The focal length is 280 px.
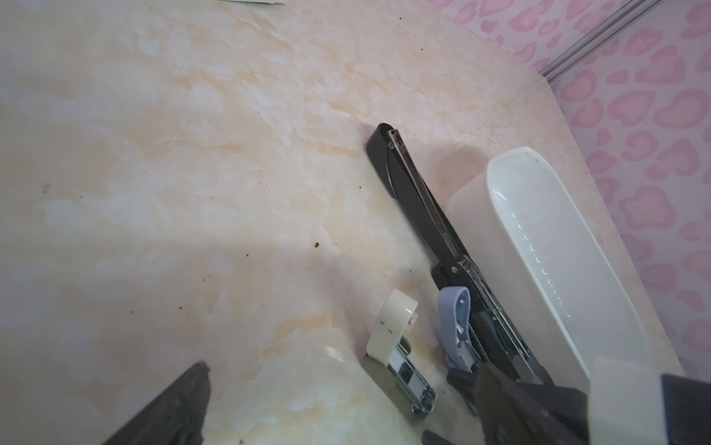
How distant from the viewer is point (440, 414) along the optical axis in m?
0.223

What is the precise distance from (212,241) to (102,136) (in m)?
0.088

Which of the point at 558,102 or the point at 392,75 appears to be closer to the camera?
the point at 392,75

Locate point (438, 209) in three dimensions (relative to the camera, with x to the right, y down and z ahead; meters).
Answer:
(0.077, -0.012, 0.268)

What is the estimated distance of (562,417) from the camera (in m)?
0.168

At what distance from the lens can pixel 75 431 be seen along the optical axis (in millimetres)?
117

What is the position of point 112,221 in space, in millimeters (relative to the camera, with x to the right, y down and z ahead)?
(-138, 0, 149)

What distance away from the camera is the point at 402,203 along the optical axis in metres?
0.272

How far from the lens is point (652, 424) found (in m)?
0.102

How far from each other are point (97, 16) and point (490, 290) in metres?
0.367

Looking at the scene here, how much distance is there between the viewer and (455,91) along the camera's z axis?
0.437 meters

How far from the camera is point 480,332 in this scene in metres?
0.261

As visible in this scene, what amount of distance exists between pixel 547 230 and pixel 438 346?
22.3cm

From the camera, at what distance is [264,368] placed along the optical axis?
6.56 inches

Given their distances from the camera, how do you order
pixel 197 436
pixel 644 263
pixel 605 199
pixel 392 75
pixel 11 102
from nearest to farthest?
1. pixel 197 436
2. pixel 11 102
3. pixel 392 75
4. pixel 644 263
5. pixel 605 199

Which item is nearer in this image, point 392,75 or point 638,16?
point 392,75

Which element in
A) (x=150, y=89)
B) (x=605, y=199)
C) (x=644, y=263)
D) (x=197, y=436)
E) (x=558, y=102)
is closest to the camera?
(x=197, y=436)

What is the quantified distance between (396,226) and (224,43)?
0.216 meters

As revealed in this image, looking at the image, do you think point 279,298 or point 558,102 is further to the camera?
point 558,102

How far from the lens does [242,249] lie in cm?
18.3

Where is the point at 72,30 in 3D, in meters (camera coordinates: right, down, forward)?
(-0.187, -0.119, 0.171)

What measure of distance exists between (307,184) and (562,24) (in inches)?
29.81

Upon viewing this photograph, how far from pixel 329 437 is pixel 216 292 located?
11.0cm
